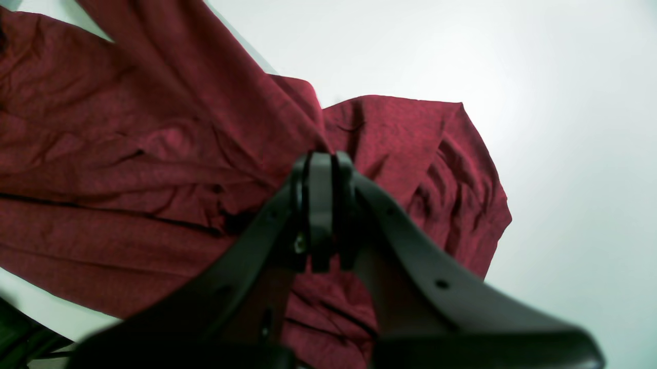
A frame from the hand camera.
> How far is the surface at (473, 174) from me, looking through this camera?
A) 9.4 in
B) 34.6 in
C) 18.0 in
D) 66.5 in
A
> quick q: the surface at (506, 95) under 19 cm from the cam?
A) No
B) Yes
A
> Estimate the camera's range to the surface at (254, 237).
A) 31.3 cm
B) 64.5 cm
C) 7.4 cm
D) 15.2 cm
C
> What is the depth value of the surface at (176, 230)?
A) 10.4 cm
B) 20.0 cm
B
